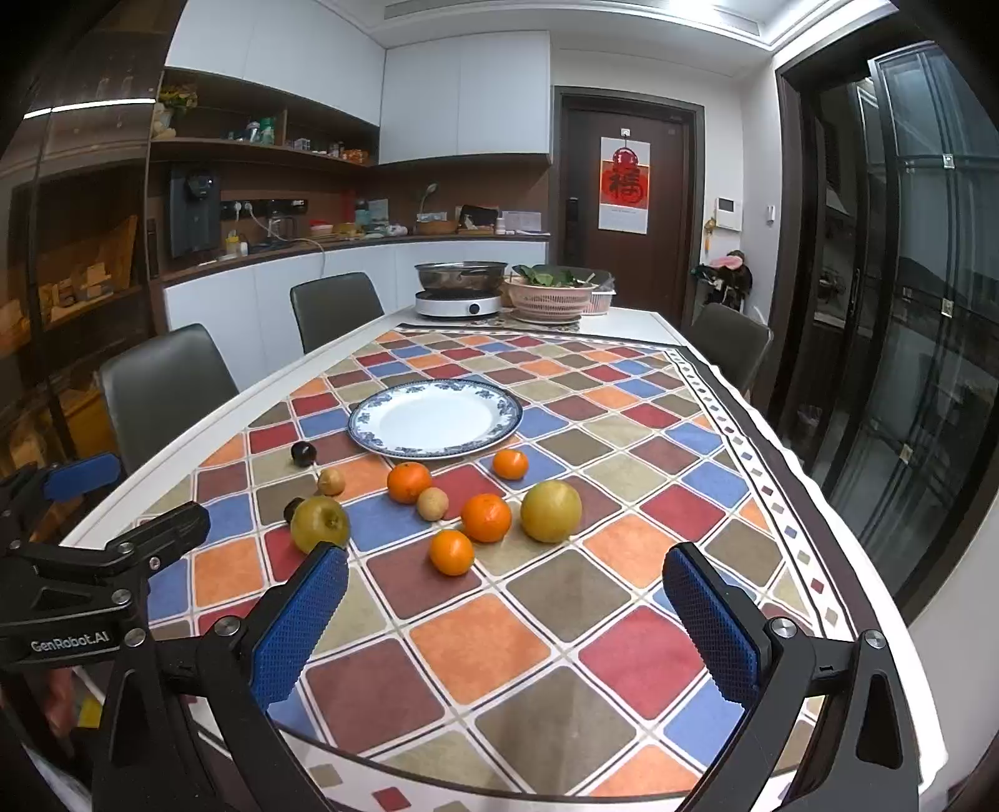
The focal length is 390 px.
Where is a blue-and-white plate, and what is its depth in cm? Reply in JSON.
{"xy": [445, 418], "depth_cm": 48.9}
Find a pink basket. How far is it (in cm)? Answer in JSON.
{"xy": [536, 300], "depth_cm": 92.1}
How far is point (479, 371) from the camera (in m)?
0.65
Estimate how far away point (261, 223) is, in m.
1.37
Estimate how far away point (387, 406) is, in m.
0.51
